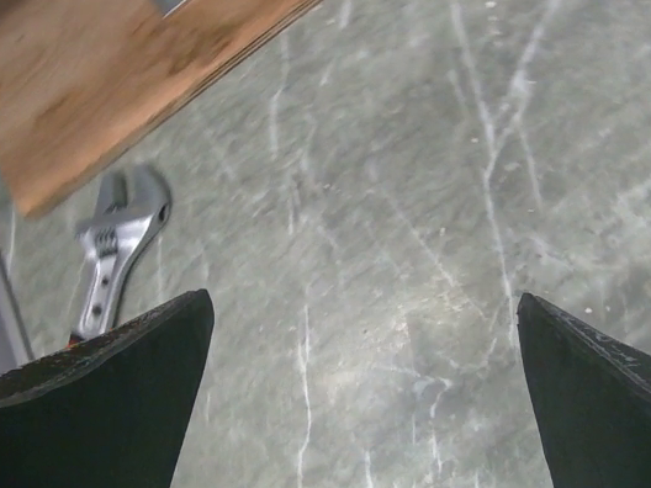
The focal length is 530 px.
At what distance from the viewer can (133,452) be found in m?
0.11

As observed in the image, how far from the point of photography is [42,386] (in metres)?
0.09

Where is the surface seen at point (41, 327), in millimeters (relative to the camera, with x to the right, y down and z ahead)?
(-205, 61, 411)

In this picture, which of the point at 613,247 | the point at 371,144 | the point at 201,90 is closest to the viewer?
the point at 613,247

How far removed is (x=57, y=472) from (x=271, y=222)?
28.7 centimetres

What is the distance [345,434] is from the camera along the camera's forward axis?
0.33 metres

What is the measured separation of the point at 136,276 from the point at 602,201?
0.32 metres

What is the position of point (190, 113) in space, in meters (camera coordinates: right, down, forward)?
(-0.097, -0.095, 0.401)

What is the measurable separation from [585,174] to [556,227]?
0.04 meters

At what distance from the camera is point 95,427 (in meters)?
0.10

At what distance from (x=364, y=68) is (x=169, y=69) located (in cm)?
14.3

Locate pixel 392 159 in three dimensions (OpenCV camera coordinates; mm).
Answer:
(45, -56, 348)

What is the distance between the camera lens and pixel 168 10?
40.2cm

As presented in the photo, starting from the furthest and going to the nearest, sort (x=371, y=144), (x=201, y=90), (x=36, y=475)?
1. (x=201, y=90)
2. (x=371, y=144)
3. (x=36, y=475)

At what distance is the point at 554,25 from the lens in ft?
1.08

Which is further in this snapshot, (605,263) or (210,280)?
(210,280)

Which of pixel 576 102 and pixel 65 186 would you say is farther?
pixel 65 186

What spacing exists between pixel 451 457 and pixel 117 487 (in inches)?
9.83

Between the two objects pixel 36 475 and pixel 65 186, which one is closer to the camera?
pixel 36 475

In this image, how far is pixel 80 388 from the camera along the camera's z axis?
9.1cm

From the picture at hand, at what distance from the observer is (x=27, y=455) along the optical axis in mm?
78

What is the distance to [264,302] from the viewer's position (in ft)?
1.18

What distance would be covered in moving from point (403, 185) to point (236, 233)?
120 mm
